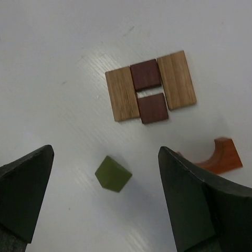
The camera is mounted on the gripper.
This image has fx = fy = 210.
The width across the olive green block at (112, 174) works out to 3.7 cm.
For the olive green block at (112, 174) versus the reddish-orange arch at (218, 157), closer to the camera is the reddish-orange arch.
